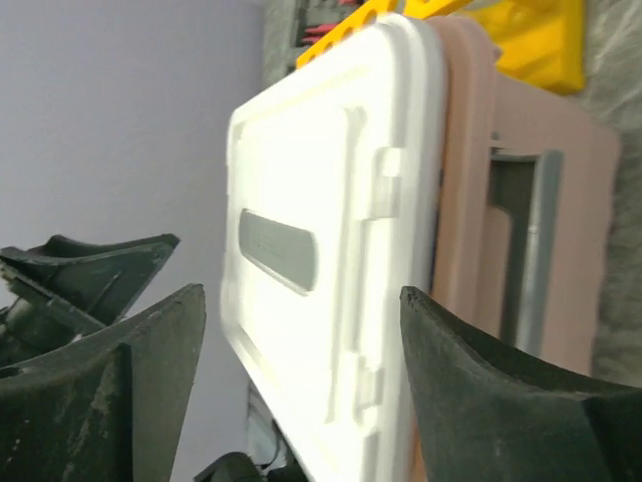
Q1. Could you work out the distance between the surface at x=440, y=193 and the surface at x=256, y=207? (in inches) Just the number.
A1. 7.4

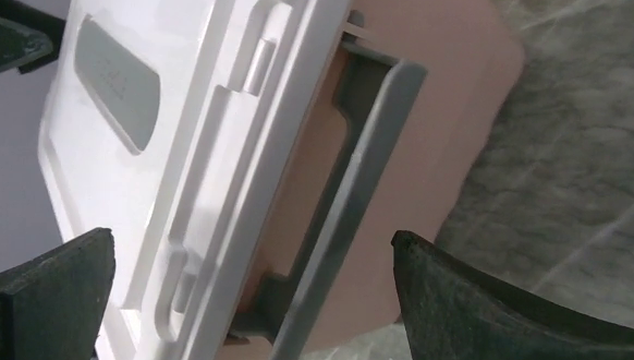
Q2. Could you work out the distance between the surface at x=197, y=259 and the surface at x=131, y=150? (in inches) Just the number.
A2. 2.9

